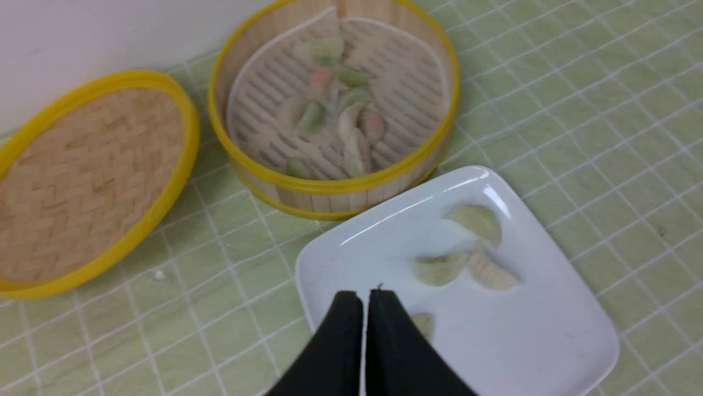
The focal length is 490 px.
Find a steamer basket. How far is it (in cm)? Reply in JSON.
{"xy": [323, 199], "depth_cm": 46.9}
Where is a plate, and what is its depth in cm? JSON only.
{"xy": [525, 339], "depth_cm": 44.6}
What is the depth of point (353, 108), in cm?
51.3
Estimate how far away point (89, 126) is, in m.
0.556
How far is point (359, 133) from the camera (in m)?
0.496
